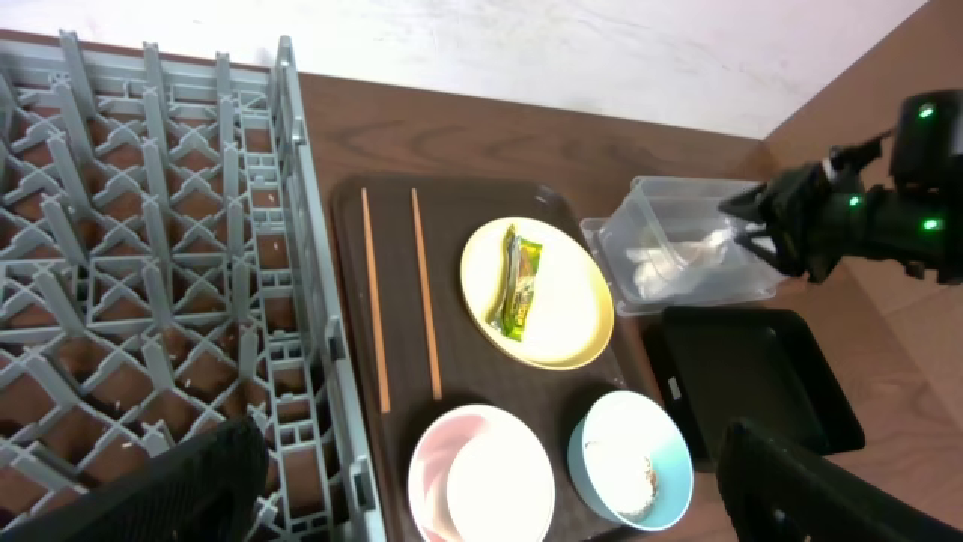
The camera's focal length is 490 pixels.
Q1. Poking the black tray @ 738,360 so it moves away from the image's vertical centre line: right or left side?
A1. left

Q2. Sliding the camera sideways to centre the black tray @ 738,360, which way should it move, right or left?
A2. right

